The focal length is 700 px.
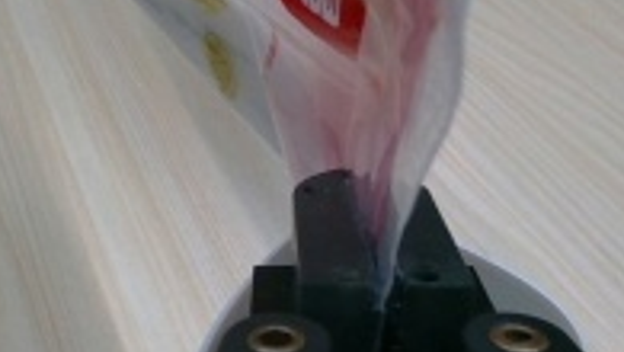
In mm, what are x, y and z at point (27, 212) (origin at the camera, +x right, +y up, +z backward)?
(-120, -16, -290)

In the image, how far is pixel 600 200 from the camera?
0.324 metres

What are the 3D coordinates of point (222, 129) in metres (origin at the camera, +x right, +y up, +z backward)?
(-0.043, 0.022, -0.335)

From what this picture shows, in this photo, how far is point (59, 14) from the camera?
38.9cm

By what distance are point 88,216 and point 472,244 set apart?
164 millimetres

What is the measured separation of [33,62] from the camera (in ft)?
1.175

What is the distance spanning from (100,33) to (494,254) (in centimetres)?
23.8

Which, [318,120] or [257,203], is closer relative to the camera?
[318,120]

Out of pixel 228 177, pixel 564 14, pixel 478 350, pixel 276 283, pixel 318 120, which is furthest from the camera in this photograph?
pixel 564 14

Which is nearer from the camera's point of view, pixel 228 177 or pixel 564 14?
pixel 228 177

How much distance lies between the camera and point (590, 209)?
319 millimetres

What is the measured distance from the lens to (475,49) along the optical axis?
399mm

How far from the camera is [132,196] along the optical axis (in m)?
0.301

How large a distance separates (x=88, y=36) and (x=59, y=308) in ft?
0.569

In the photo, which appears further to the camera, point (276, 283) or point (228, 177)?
point (228, 177)

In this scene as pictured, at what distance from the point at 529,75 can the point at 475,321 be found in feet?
1.099

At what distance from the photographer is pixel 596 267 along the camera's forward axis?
29.7 centimetres

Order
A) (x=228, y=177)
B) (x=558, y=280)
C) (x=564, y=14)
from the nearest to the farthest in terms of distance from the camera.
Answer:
(x=558, y=280) → (x=228, y=177) → (x=564, y=14)

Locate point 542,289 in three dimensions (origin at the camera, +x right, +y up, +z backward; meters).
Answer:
(0.093, -0.046, -0.285)

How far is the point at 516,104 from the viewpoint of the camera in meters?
0.367

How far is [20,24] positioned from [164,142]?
0.415 ft

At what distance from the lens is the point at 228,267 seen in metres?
0.280

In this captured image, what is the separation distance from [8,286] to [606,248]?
248 millimetres
